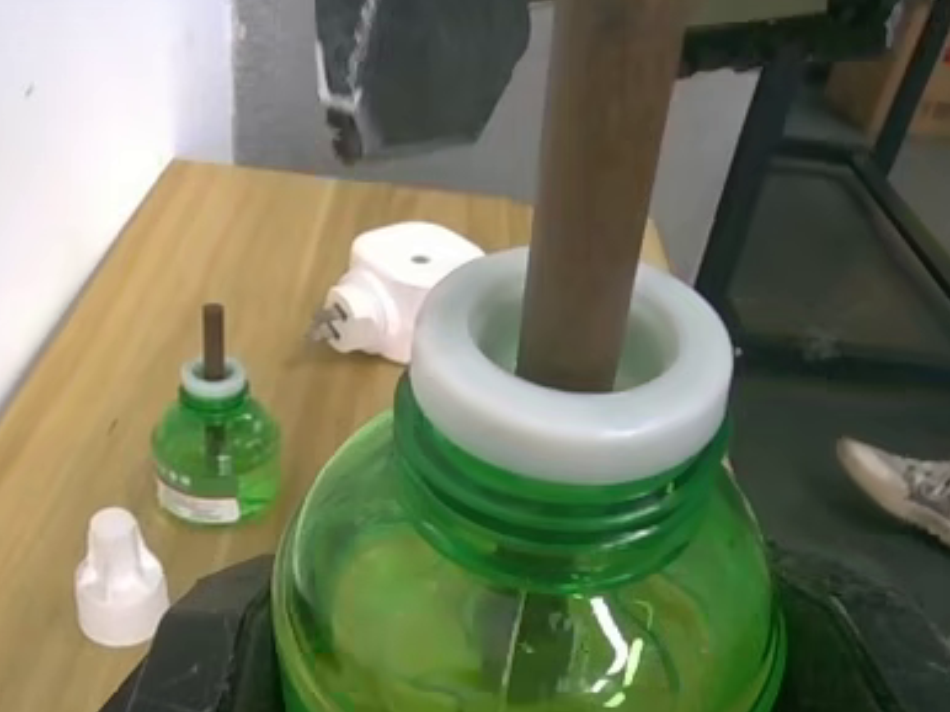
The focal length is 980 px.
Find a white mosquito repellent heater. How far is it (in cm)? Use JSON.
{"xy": [395, 284], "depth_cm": 41.4}
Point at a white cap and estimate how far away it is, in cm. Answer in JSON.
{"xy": [121, 580], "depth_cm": 28.6}
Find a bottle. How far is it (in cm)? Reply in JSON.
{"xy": [525, 644], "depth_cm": 6.9}
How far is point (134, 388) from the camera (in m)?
0.398
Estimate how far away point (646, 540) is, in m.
0.067
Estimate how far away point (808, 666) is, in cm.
7.6
